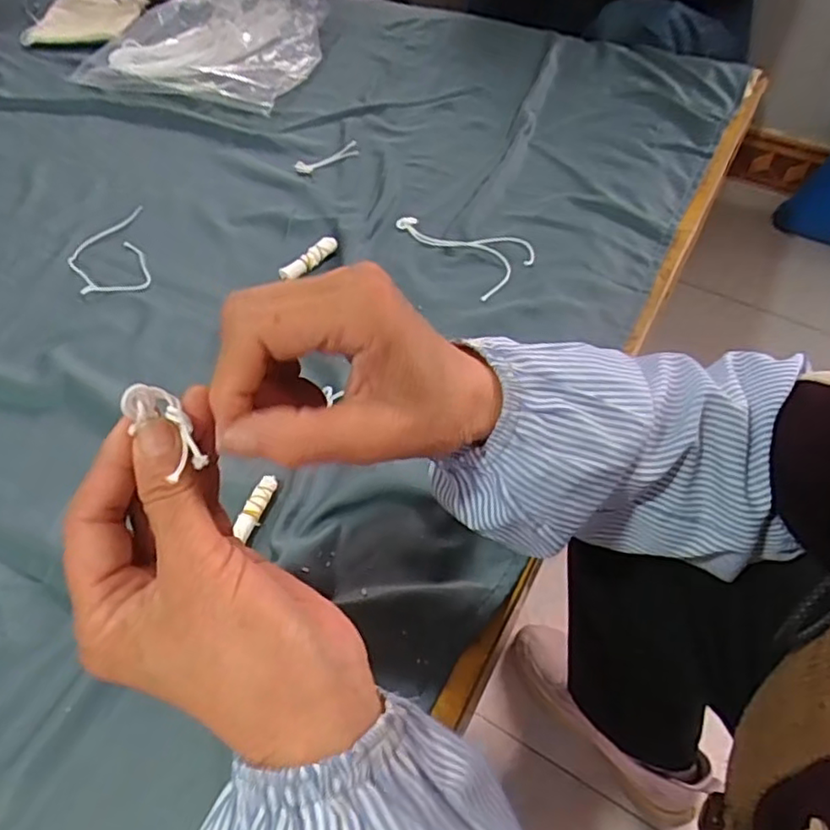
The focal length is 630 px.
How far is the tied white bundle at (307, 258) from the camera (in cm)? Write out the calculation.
Edge pixels: (282, 280), (336, 240)
Actual span: about 6.5 cm
Apparent span = sqrt((336 - 282)^2 + (280 - 240)^2) = 67 px
Depth = focal length * actual span / apparent span = 630 * 6.5 / 67 = 61.1 cm
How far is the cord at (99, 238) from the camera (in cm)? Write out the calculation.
Edge pixels: (138, 206), (137, 293)
Actual span: about 8.6 cm
Apparent span = sqrt((138 - 137)^2 + (293 - 206)^2) = 87 px
Depth = focal length * actual span / apparent span = 630 * 8.6 / 87 = 62.3 cm
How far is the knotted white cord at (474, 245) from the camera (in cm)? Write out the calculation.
Edge pixels: (400, 217), (492, 297)
Actual span: about 12.2 cm
Apparent span = sqrt((492 - 400)^2 + (297 - 217)^2) = 122 px
Depth = focal length * actual span / apparent span = 630 * 12.2 / 122 = 63.0 cm
